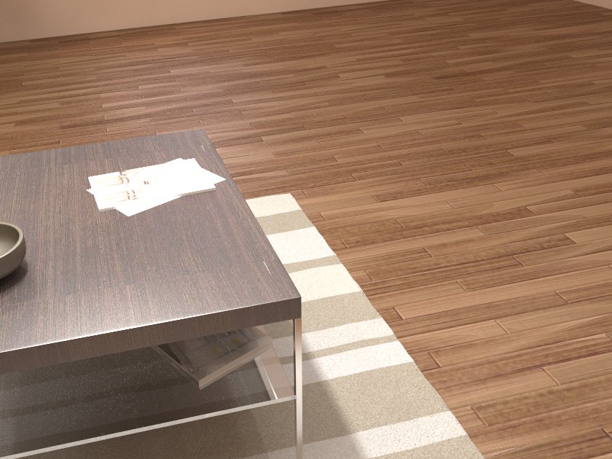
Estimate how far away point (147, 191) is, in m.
1.891
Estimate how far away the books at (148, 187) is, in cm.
189.6
